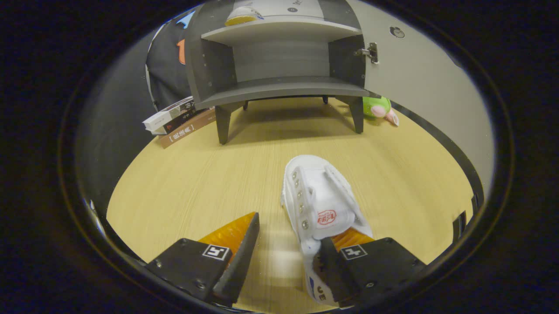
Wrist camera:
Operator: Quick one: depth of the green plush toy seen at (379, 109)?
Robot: 33.8 cm
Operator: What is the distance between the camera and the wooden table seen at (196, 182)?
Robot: 23.4 cm
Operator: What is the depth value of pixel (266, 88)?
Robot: 23.0 cm
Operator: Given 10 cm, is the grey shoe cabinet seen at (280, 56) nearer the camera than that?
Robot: No
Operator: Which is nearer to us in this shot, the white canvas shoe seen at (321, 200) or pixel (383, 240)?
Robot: Pixel (383, 240)
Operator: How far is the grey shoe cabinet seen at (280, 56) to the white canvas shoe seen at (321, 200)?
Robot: 50.5 cm
